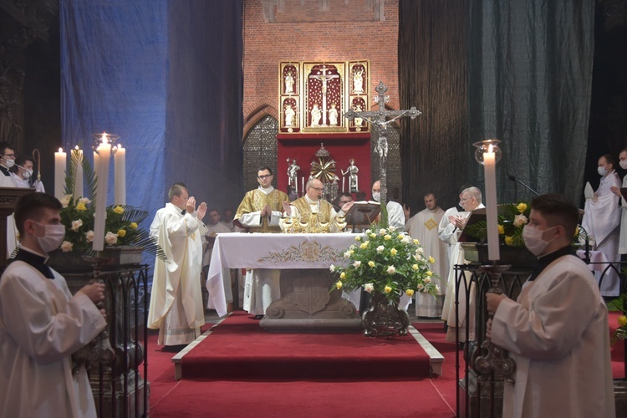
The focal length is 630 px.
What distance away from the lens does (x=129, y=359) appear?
13.2ft

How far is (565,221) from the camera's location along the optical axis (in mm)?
2686

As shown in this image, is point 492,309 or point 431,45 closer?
point 492,309

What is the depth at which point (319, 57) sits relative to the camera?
1738 cm

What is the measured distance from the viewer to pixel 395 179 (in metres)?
17.1

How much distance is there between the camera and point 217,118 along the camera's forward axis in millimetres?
11766

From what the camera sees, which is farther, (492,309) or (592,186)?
(592,186)

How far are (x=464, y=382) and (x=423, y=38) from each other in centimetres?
828

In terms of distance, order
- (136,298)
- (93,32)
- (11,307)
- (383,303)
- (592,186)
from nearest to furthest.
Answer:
(11,307), (136,298), (383,303), (93,32), (592,186)

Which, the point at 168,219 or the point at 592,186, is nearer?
the point at 168,219

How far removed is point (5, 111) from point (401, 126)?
691 cm

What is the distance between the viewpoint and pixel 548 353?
2570 millimetres

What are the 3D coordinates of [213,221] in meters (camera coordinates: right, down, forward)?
(-1.76, 0.21, 11.20)

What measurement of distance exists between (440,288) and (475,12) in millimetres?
3961

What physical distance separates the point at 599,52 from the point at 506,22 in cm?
251

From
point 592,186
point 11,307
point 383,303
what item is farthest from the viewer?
point 592,186

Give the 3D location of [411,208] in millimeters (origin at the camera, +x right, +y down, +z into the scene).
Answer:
(1760, -7, 11359)

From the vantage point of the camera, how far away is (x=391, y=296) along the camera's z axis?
21.0 ft

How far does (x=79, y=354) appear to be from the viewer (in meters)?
2.87

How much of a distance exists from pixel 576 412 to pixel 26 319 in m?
2.27

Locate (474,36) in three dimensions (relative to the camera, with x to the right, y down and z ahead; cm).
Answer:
(217, -233, 856)

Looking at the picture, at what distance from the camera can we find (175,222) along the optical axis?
22.3ft

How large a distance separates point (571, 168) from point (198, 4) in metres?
6.15
